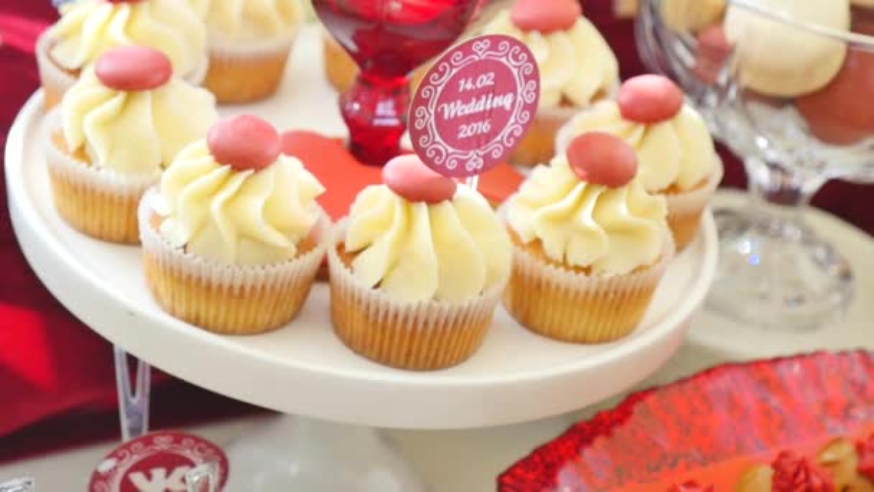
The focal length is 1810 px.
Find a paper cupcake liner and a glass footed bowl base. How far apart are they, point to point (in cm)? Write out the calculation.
Paper cupcake liner: at (227, 282), depth: about 64.9 cm
Glass footed bowl base: at (776, 274), depth: about 86.6 cm
Difference across the image: about 23.7 cm
Depth difference = 86.6 - 64.9 = 21.7 cm
Distance = sqrt(difference across the image^2 + depth difference^2) = sqrt(23.7^2 + 21.7^2) = 32.1 cm
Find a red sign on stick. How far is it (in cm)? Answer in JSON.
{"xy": [475, 105], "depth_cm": 63.5}
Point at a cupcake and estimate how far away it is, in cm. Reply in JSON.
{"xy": [235, 232], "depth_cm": 64.7}
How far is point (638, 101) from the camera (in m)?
0.733
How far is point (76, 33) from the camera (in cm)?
74.5
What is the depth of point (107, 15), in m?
0.735
